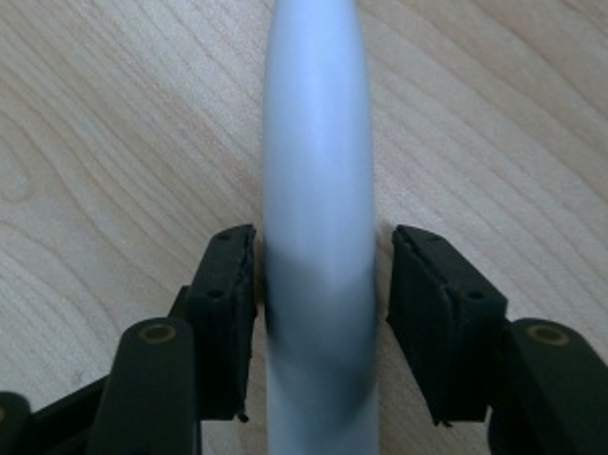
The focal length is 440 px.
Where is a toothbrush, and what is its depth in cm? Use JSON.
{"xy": [318, 146], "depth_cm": 8.2}
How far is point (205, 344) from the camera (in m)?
0.072
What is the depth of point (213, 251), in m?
0.083
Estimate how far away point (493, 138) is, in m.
0.110
